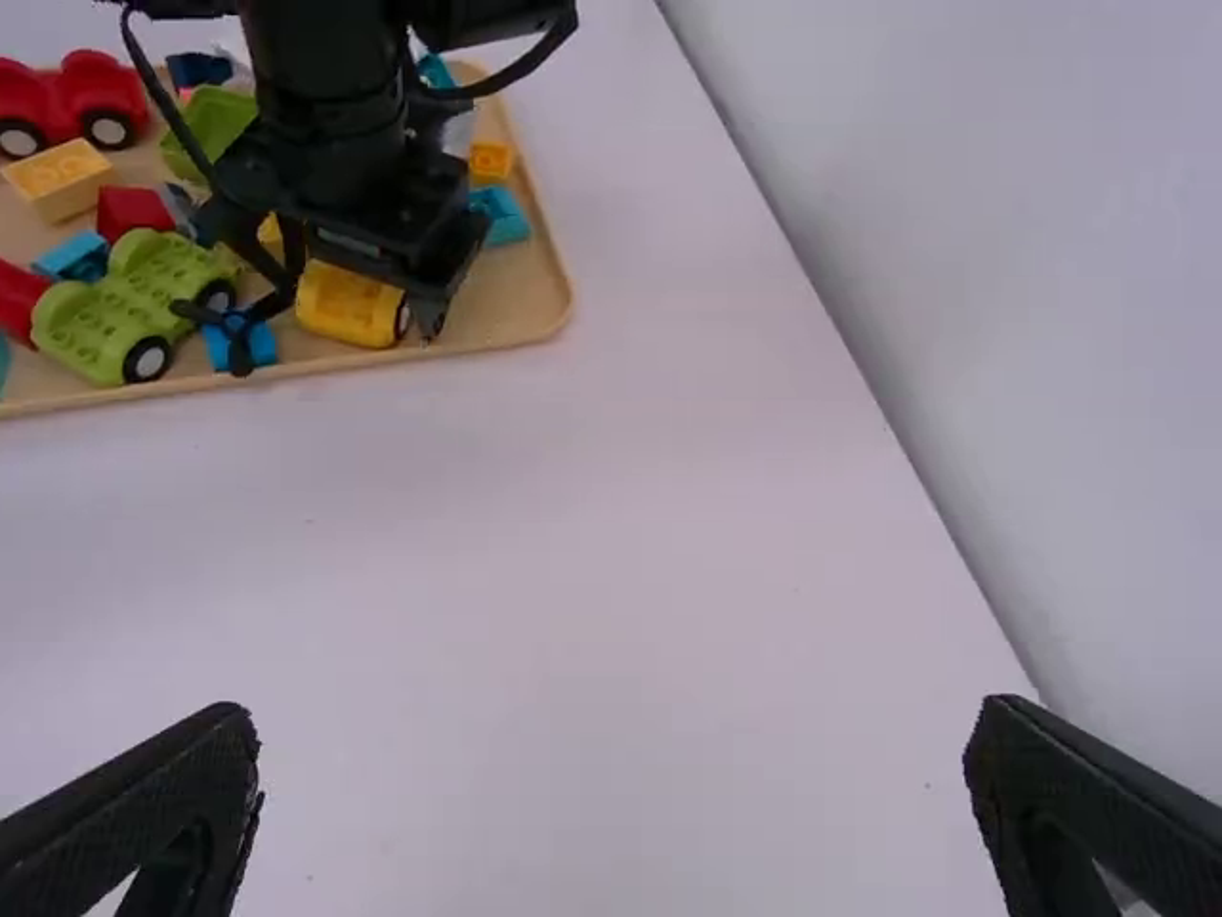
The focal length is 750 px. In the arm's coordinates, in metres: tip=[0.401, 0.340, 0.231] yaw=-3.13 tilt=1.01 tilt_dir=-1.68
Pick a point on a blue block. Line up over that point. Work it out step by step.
Blue block: at (79, 258)
Going straight down, the gripper lands at: (503, 870)
Offset right in the image ≈ -0.246 m
Offset up in the image ≈ 0.279 m
Image right, in the arm's axes = (cos(yaw), sin(yaw)) = (cos(-3.13), sin(-3.13)) = (-1.000, -0.012)
Image up, in the arm's axes = (-sin(yaw), cos(yaw)) = (0.012, -1.000)
Move = offset right × image right + offset up × image up = -0.246 × (-1.000, -0.012) + 0.279 × (0.012, -1.000) = (0.249, -0.276) m
Goal = tip + move = (0.401, 0.340) + (0.249, -0.276) = (0.650, 0.064) m
Distance to move = √(0.249² + (-0.276)²) = 0.372 m
Lined up before moving (within 0.02 m)? 0.372 ≥ 0.02, so no
